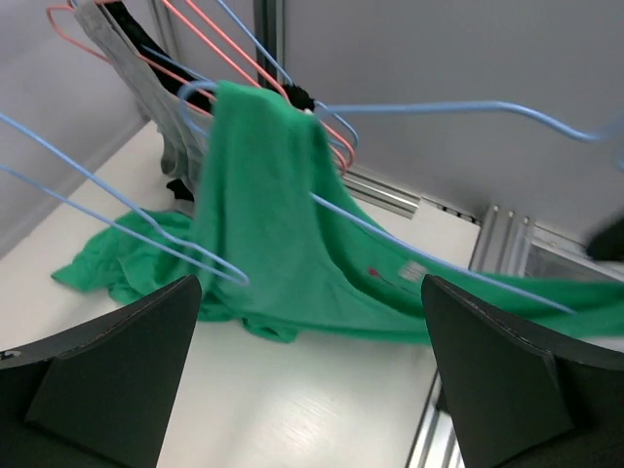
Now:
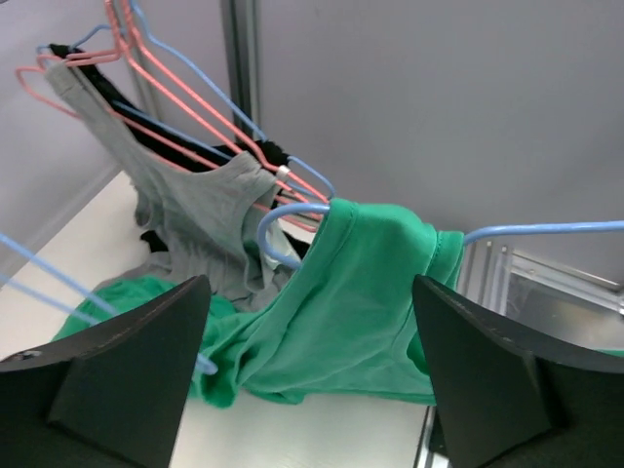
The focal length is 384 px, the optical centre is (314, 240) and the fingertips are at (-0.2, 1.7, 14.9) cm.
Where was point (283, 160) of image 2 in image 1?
[309, 104]
